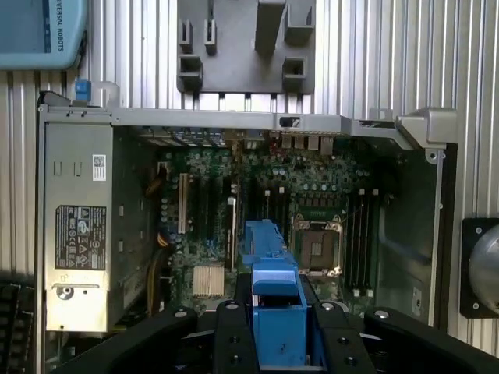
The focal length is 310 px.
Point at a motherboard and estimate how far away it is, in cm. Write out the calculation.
Location: (317, 191)
Edge pixels: (158, 223), (375, 224)
Apparent size = sqrt((375 - 158)^2 + (224 - 223)^2) = 217 px
True size: about 32.0 cm
Distance = focal length * true size / apparent size = 310 * 32.0 / 217 = 45.7 cm
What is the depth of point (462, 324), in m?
0.488
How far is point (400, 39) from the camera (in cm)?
46.2
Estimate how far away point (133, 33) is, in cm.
45.3
